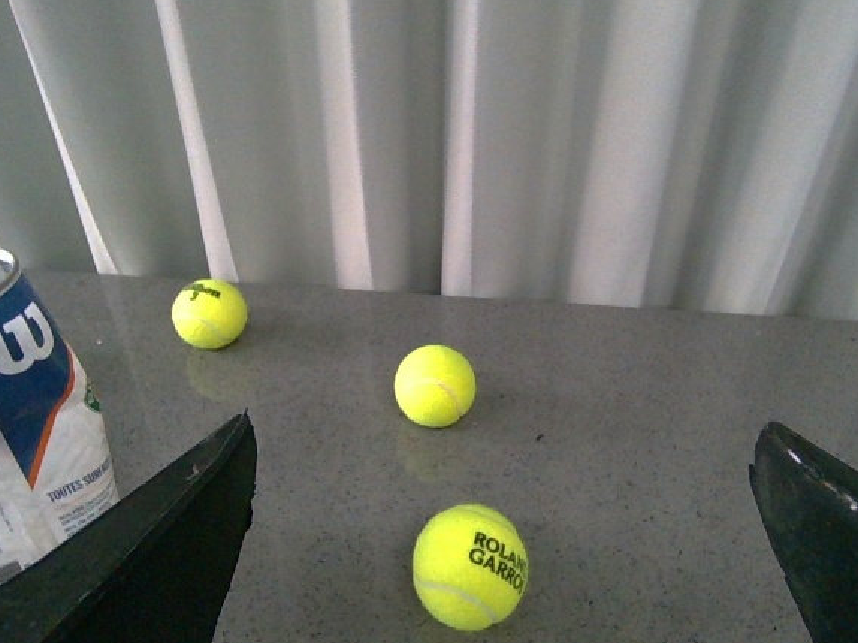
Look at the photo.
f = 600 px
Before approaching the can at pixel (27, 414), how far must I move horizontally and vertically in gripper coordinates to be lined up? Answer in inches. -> It's 7.4 in to the left and 3.9 in down.
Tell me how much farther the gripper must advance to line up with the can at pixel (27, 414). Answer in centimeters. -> 11.8 cm along the approach axis.
